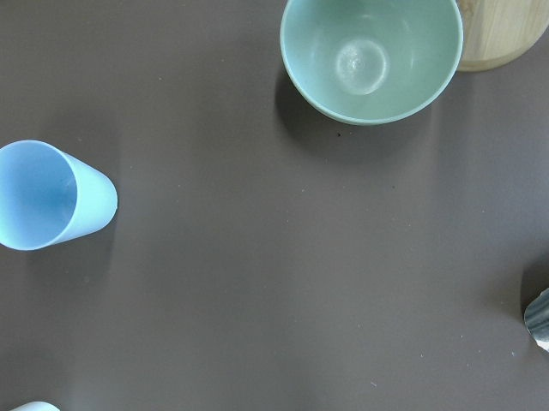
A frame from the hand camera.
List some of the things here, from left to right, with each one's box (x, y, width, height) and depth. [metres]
- light blue cup: [0, 140, 118, 110]; 0.347 m
- light blue cup: [280, 0, 183, 125]; 0.347 m
- round wooden board: [458, 0, 91, 71]; 0.339 m

